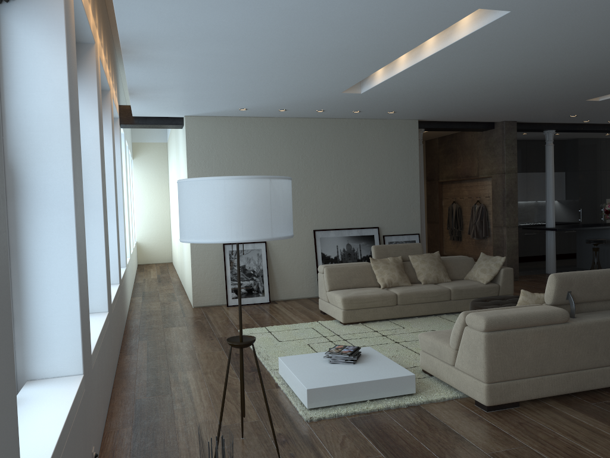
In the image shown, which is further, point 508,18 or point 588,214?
point 588,214

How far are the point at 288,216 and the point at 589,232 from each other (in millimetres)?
10110

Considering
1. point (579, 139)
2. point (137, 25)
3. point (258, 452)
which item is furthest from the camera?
point (579, 139)

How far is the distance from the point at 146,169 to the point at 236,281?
8.05 metres

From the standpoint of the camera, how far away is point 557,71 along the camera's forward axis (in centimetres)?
608

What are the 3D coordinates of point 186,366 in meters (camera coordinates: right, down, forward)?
(-1.18, 1.36, 5.23)

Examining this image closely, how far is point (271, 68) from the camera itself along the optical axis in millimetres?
5536

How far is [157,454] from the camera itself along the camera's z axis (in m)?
3.36

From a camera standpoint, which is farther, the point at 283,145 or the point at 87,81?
the point at 283,145

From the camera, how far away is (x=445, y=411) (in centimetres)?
390

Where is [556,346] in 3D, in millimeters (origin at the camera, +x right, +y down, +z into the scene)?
(1897, 889, 3992)

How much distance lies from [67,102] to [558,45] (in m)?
4.43

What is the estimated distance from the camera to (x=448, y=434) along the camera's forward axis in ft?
11.5

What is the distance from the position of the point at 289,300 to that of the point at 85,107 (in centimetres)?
497

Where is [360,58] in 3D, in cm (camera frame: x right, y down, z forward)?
(55, -170, 528)

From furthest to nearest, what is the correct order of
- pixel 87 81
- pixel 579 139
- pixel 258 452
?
pixel 579 139, pixel 87 81, pixel 258 452

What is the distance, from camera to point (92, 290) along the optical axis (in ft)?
15.1

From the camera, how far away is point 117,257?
6.38m

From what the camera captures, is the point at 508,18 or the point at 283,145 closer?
the point at 508,18

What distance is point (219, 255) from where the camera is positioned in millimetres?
8403

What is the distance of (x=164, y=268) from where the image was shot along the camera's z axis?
1399 centimetres

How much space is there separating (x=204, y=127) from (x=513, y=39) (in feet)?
16.1

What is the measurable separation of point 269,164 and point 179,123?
1.57 meters
